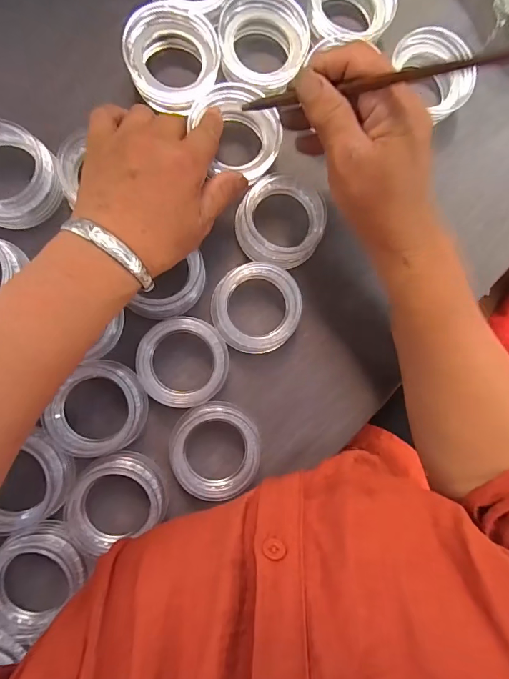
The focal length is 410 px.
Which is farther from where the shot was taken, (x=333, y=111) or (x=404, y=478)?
(x=404, y=478)

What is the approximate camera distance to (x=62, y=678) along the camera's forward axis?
0.610ft

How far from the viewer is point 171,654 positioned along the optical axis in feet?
0.59

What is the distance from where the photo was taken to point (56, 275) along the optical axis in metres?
0.22

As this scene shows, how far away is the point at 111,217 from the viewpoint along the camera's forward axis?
233mm

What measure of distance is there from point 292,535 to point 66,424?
0.17 meters

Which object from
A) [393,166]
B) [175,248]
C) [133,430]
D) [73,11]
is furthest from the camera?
[73,11]

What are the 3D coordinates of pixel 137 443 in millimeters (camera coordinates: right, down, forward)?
(-88, 78, 309)

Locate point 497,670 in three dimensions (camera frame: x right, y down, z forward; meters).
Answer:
(0.092, 0.125, 0.156)

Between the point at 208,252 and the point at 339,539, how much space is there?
21.8cm

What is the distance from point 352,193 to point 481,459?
0.18 m

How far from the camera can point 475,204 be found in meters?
0.36

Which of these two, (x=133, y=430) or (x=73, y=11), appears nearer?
(x=133, y=430)

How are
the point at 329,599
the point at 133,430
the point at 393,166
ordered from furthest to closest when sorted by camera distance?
the point at 133,430 → the point at 393,166 → the point at 329,599

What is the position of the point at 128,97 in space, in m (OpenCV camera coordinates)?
(-0.099, -0.190, 0.323)

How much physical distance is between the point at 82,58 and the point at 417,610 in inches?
16.51

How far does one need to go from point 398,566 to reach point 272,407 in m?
0.15

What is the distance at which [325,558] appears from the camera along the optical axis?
0.22 meters

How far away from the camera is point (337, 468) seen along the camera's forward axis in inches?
10.37

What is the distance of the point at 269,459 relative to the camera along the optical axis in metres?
0.32

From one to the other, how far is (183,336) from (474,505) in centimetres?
22.8

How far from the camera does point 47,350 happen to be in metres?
0.21

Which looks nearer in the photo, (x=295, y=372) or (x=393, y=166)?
(x=393, y=166)
